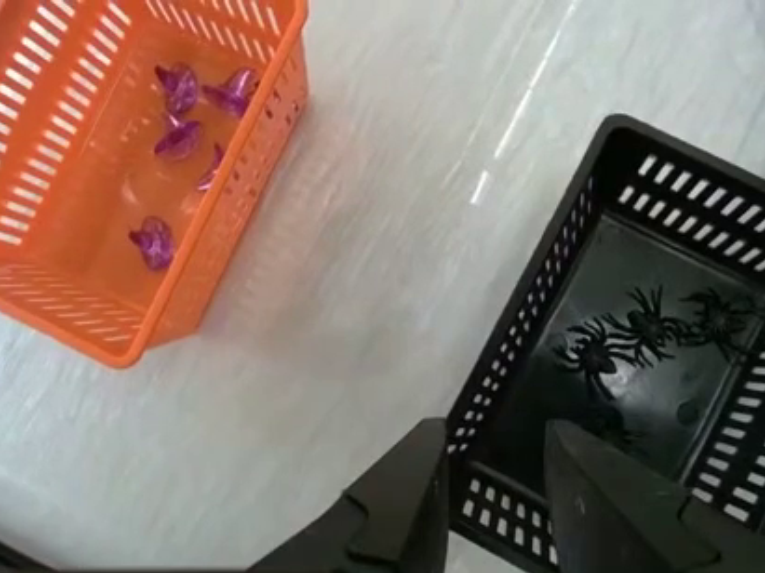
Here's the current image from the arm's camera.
the orange basket at (19, 205) L/R of the jaws ... Left.
side shift to align with the black basket at (672, 354) ... Right by 0.086 m.
remaining TCP advance to the black basket at (672, 354) ... 0.140 m.
TCP vertical move in camera frame for the orange basket at (19, 205) ... Up.
remaining TCP advance to the orange basket at (19, 205) ... 0.170 m.
